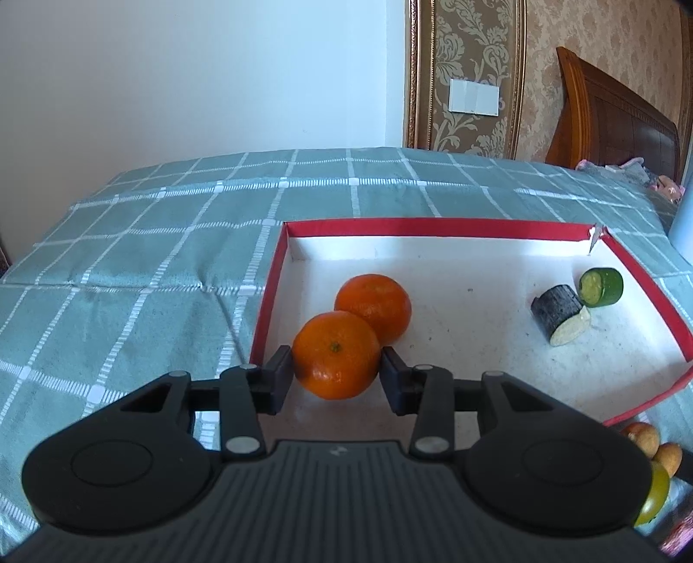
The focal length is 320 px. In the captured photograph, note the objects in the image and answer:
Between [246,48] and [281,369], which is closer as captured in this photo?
[281,369]

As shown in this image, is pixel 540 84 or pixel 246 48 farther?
pixel 540 84

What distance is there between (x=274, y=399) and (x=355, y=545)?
0.070 meters

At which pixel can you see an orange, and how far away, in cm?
[336, 355], 13.3 cm

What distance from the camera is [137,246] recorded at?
0.954 feet

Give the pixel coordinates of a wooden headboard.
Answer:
[615,117]

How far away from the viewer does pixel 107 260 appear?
0.886 feet

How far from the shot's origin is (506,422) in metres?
0.064

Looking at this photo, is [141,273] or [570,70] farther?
[570,70]

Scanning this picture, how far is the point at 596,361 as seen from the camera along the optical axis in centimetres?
16.7

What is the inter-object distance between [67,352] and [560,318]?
0.346 m

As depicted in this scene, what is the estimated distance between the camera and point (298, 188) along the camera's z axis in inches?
15.51

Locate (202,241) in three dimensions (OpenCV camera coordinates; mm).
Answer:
(-132, -34, 294)

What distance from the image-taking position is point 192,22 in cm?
50.1

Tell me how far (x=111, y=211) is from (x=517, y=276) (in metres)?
0.497

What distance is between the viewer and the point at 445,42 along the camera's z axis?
60.1 centimetres

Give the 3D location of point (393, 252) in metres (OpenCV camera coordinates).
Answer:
(0.045, -0.019, 0.260)

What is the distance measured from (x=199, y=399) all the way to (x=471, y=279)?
8.33 inches

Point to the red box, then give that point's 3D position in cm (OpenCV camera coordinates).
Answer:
(433, 226), at (7.8, -4.0, 25.5)

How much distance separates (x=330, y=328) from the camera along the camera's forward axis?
0.465 ft
